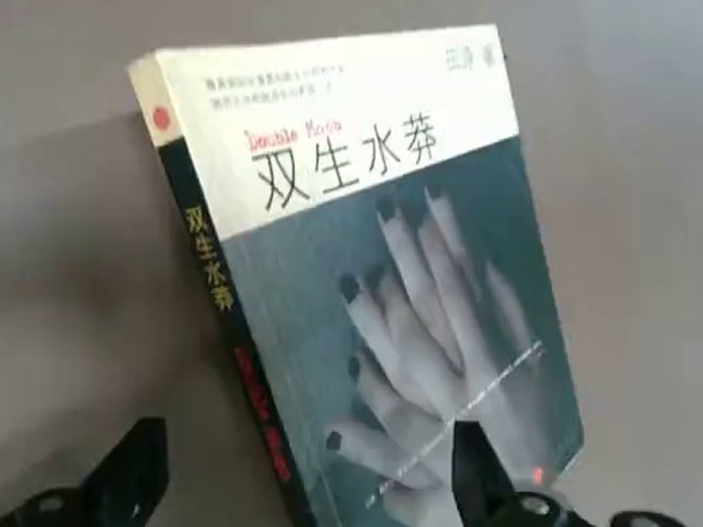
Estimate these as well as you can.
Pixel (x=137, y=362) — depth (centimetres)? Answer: I'd estimate 16.4 centimetres.
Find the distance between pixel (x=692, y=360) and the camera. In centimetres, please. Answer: The depth is 35.4 centimetres.
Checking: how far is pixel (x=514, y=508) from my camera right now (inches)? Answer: The camera is 3.8 inches from pixel (x=514, y=508).
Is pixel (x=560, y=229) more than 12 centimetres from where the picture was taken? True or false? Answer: True
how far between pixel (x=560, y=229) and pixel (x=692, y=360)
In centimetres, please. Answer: The distance is about 16.5 centimetres.
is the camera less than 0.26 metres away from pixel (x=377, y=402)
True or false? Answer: True
